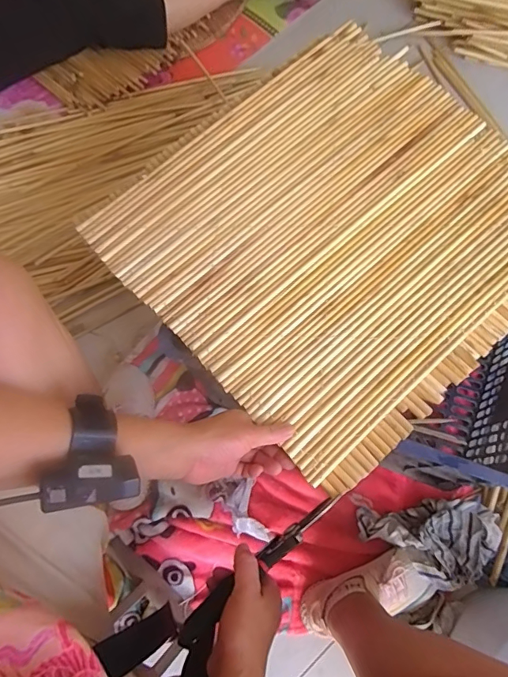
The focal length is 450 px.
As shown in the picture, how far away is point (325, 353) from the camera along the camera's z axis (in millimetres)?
518

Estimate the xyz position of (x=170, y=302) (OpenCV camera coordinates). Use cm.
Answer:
(-9.8, -4.1, 55.4)

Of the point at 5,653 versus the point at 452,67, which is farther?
the point at 452,67

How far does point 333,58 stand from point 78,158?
1.874 ft

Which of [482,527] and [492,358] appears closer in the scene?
[482,527]

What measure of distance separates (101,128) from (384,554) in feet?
3.31

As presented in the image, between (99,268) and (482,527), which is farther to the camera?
(99,268)

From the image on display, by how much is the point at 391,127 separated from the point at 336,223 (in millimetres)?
162

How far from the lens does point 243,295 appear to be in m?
0.55

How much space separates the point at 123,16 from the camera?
100.1cm

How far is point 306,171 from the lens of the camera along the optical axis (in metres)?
0.60

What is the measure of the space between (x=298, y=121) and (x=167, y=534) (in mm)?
648

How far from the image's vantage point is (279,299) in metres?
0.55

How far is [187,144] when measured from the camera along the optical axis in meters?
0.63

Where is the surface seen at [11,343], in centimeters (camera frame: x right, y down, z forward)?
(-20.6, 0.7, 40.3)

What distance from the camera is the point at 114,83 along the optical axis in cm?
104.0

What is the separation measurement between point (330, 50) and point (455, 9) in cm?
63.2

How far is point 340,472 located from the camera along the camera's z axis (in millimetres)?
474

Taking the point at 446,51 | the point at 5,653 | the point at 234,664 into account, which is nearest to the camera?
the point at 5,653

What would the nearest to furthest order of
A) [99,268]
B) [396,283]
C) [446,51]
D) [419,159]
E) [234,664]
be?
1. [234,664]
2. [396,283]
3. [419,159]
4. [99,268]
5. [446,51]

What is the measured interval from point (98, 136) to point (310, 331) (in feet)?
2.42

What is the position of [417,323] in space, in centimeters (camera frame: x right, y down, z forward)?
(19.4, -1.6, 51.9)

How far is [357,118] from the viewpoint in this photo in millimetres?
622
